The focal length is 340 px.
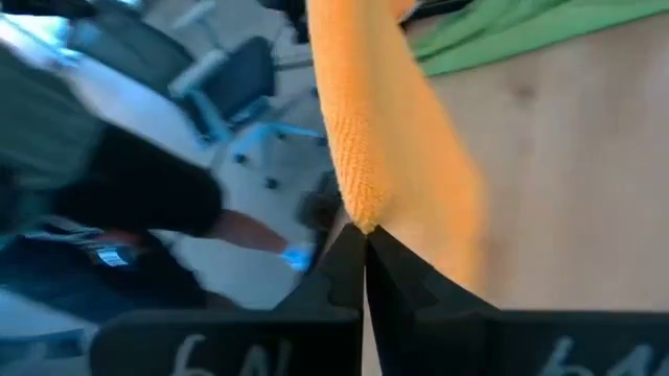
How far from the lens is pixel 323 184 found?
19.85 inches

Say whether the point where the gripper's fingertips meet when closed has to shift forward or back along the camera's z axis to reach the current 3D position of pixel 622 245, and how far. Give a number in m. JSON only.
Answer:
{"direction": "forward", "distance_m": 0.210}

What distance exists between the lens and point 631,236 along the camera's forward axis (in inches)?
12.58

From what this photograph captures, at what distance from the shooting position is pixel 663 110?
35.7cm

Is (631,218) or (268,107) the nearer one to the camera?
(631,218)

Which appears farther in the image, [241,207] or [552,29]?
[241,207]

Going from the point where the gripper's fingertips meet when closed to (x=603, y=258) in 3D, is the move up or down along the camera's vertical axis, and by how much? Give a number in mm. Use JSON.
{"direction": "down", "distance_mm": 49}

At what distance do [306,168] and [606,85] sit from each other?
1535mm

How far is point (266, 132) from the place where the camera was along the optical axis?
201.3 cm

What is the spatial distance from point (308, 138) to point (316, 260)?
1.534 metres

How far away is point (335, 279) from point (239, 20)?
3.489 meters

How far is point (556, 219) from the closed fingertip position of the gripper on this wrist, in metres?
0.339

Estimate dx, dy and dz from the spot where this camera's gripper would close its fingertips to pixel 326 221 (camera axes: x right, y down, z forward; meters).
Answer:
(-0.020, 0.030, 0.384)

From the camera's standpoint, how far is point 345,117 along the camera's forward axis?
0.107m

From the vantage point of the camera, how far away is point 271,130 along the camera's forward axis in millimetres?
1974

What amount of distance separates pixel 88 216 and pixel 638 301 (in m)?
0.791

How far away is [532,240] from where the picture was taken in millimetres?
362

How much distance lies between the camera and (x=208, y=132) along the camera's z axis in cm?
156.2

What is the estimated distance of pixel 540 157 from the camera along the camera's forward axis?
0.400 m

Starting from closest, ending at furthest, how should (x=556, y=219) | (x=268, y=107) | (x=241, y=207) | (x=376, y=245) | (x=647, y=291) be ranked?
(x=376, y=245)
(x=647, y=291)
(x=556, y=219)
(x=268, y=107)
(x=241, y=207)

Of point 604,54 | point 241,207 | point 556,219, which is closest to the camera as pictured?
point 556,219

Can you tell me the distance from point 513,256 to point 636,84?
247 millimetres

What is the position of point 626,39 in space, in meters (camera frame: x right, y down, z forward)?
(0.363, -0.185, 0.414)

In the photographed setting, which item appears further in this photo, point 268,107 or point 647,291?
point 268,107

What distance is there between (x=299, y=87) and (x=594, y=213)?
203.3 centimetres

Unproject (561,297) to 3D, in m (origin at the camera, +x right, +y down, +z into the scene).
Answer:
(0.222, 0.106, 0.325)

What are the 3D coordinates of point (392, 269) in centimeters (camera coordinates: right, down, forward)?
(1.3, 1.8, 7.4)
